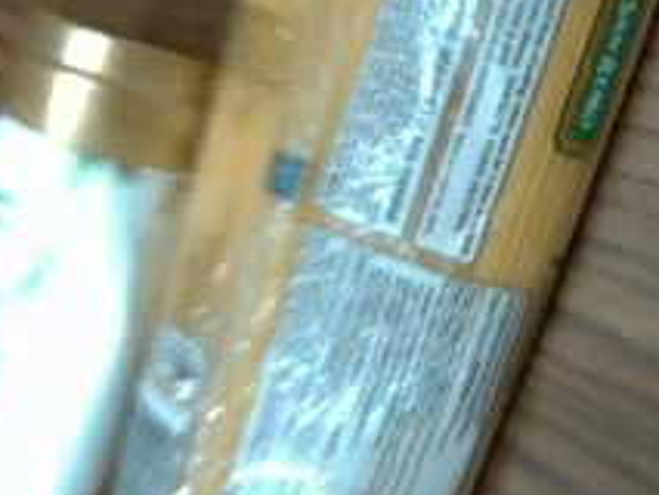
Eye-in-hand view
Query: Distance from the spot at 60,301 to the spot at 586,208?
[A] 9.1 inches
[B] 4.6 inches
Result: B
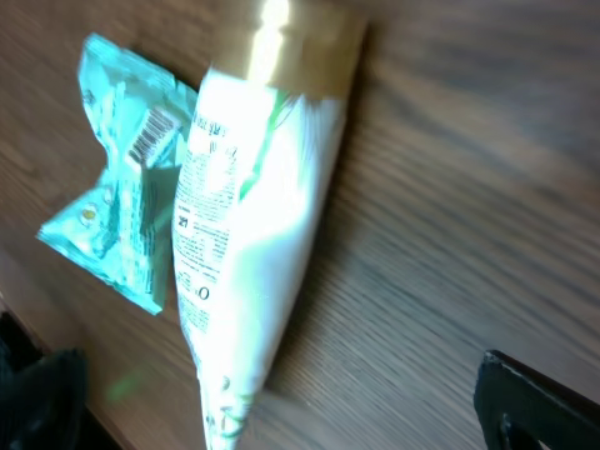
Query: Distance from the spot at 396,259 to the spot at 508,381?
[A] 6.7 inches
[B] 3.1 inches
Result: B
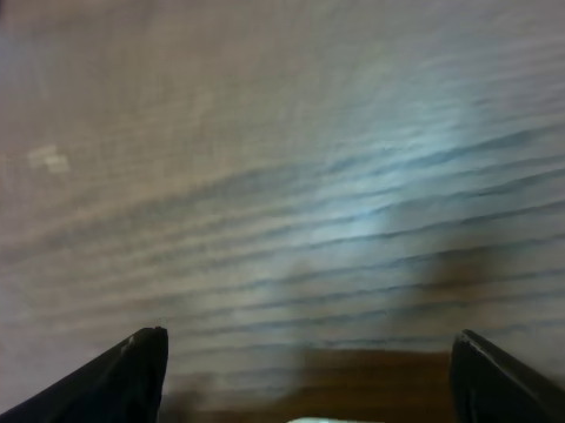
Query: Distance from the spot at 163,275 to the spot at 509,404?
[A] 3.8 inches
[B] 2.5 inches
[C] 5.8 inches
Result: C
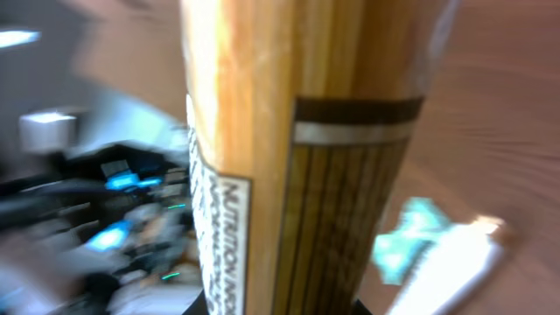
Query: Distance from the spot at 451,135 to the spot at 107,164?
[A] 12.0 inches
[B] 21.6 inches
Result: B
